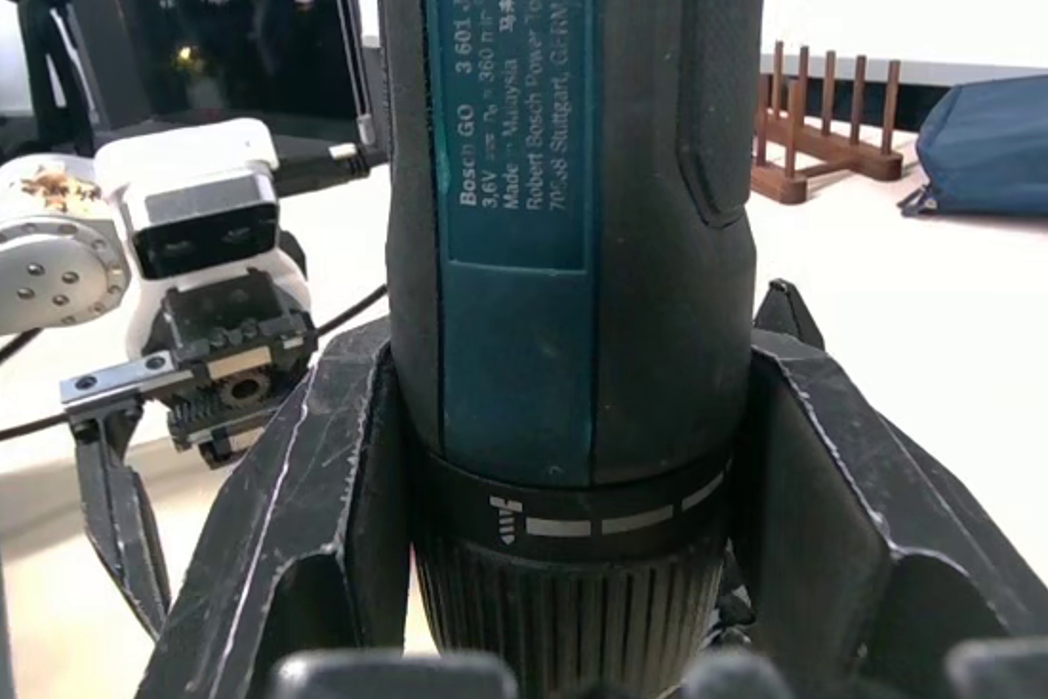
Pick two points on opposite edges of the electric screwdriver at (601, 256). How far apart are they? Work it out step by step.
Real size ≈ 3.4 cm
Endpoints: (387, 256), (753, 256)
Apparent size = 753 - 387 = 366 px
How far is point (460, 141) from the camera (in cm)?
6.3
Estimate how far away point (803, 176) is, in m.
0.596
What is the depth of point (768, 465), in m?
0.075
